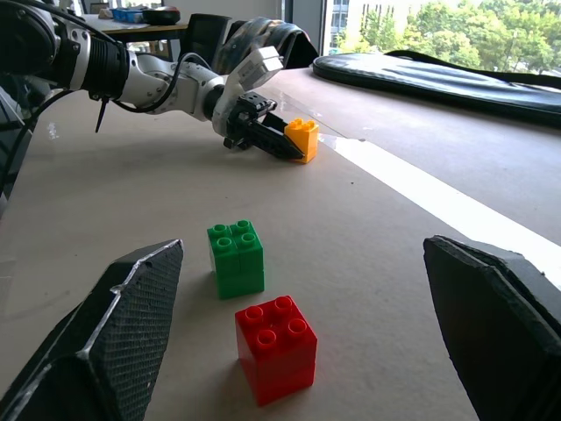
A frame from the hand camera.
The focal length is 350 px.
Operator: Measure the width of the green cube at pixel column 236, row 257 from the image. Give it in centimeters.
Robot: about 3.2 cm
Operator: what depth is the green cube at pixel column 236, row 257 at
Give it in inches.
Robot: about 8.5 in
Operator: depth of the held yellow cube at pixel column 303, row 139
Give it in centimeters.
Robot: about 38.7 cm
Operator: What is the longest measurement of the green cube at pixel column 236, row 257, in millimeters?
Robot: about 47 mm
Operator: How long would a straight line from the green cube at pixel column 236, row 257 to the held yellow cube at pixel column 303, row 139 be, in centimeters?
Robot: about 21.1 cm
